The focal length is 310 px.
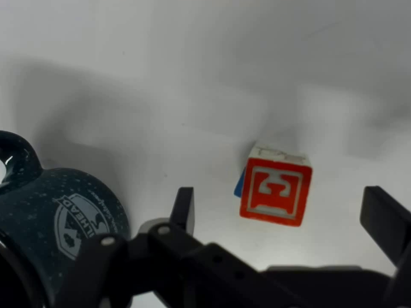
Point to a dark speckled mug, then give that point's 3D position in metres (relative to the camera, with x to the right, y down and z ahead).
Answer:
(45,210), at (-0.087, 0.030, 0.175)

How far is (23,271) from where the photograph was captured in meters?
0.144

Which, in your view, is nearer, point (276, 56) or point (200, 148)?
point (276, 56)

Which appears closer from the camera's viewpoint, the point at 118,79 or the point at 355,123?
the point at 355,123

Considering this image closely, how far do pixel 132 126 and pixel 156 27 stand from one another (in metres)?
0.067

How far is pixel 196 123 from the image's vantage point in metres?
0.208

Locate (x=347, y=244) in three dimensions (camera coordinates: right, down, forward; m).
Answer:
(0.093, 0.059, 0.201)

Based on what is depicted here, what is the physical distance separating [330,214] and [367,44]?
0.105 metres

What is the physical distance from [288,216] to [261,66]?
0.096 m

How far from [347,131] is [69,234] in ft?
0.561

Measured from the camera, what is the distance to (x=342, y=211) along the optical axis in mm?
198

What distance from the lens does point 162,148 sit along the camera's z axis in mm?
218

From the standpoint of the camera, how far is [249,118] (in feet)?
0.655

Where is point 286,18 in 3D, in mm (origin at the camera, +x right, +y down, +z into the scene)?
(47, -80, 183)

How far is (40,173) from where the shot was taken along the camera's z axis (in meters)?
0.223

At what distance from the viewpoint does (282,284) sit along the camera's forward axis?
3.37 inches

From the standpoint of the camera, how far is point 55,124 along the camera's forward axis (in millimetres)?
233

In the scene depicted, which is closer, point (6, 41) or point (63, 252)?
point (63, 252)
